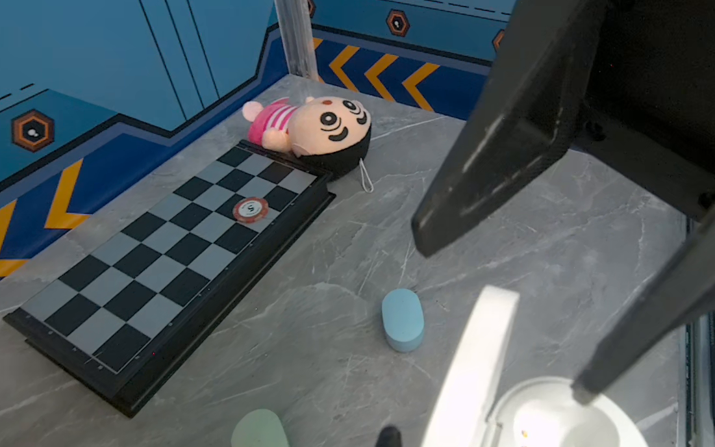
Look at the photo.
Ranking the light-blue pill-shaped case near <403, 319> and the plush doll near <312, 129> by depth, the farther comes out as the plush doll.
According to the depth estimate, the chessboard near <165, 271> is 19.5 inches from the camera.
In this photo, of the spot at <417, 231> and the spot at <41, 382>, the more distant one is the spot at <41, 382>.
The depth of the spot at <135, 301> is 18.6 inches.
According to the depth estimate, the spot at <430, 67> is 30.0 inches from the camera.
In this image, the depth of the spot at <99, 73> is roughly 24.1 inches.
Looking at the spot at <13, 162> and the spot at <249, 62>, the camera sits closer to the spot at <13, 162>.
